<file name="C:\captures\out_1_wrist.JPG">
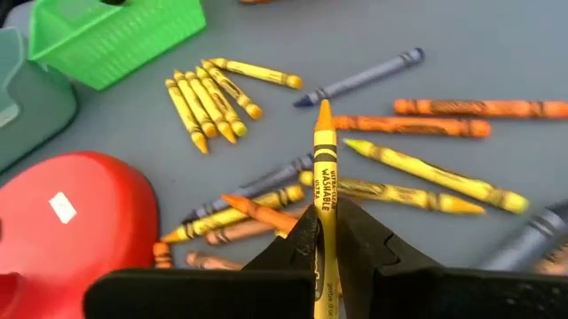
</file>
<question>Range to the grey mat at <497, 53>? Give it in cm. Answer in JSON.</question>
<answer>{"answer_cm": 17.8}</answer>
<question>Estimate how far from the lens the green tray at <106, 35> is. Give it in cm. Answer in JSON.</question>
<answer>{"answer_cm": 24.0}</answer>
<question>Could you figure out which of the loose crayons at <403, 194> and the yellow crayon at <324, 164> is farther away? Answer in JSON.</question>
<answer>{"answer": "loose crayons"}</answer>
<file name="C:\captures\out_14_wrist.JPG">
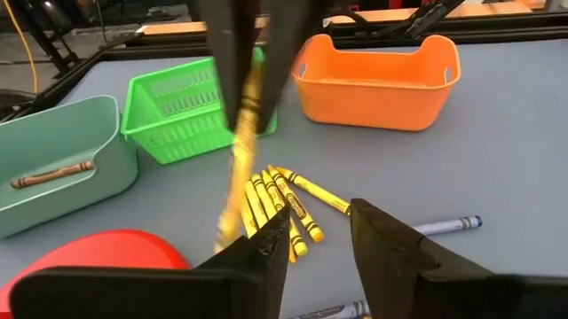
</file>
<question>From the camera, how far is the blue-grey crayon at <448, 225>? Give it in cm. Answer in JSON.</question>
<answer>{"answer_cm": 20.7}</answer>
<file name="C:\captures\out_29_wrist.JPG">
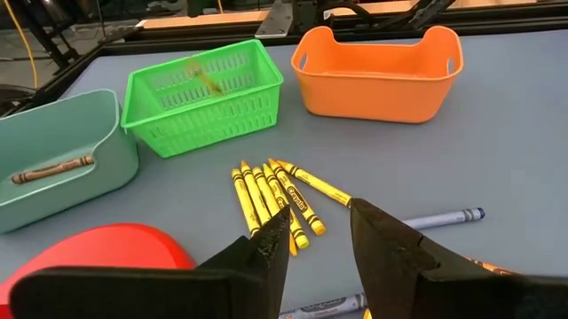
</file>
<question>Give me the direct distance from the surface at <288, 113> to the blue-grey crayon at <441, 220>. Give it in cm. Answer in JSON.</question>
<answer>{"answer_cm": 18.7}</answer>
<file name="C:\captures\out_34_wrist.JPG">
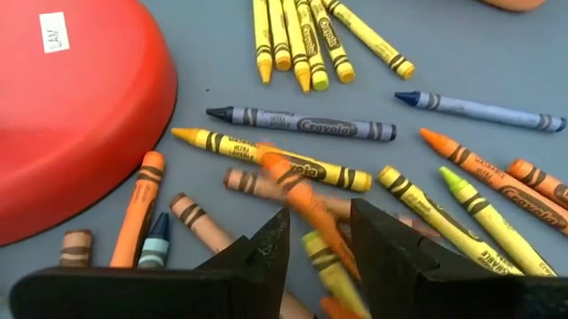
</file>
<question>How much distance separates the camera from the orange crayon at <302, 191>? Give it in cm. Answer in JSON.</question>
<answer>{"answer_cm": 11.1}</answer>
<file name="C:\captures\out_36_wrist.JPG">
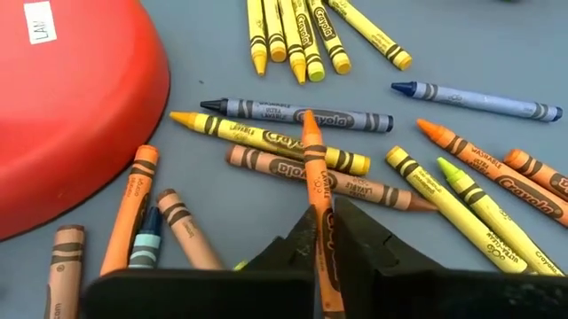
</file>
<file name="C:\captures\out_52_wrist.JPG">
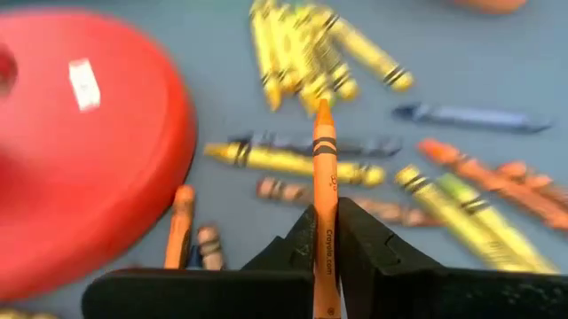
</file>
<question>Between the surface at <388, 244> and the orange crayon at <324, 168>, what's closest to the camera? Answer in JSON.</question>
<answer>{"answer": "surface at <388, 244>"}</answer>
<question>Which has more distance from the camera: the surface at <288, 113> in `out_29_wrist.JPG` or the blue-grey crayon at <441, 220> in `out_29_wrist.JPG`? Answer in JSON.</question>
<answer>{"answer": "surface at <288, 113> in `out_29_wrist.JPG`"}</answer>
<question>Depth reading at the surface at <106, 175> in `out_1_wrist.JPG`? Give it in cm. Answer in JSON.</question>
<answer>{"answer_cm": 18.7}</answer>
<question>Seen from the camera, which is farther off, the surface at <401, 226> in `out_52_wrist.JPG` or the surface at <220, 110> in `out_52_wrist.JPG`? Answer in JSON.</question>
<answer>{"answer": "surface at <220, 110> in `out_52_wrist.JPG`"}</answer>
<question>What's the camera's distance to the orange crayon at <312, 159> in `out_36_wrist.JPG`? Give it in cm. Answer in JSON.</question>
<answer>{"answer_cm": 11.3}</answer>
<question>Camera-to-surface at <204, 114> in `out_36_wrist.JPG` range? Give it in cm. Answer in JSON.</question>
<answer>{"answer_cm": 13.2}</answer>
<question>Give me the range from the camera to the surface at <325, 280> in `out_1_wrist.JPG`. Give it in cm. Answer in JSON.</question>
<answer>{"answer_cm": 9.1}</answer>
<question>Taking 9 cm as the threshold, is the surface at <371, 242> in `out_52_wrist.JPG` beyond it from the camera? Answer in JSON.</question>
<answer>{"answer": false}</answer>
